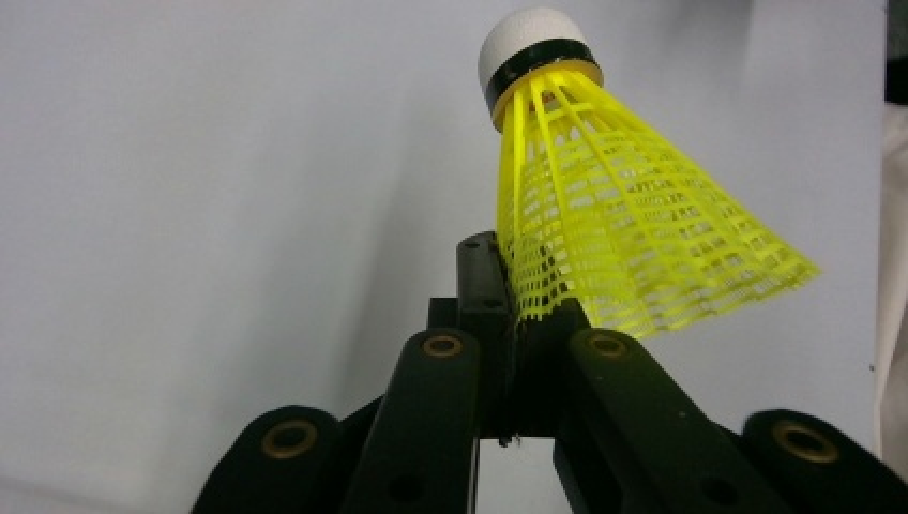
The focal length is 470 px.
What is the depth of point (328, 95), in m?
0.253
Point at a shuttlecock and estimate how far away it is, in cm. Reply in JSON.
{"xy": [628, 238], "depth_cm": 8.8}
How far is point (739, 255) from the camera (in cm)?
8.1
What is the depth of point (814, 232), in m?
0.237
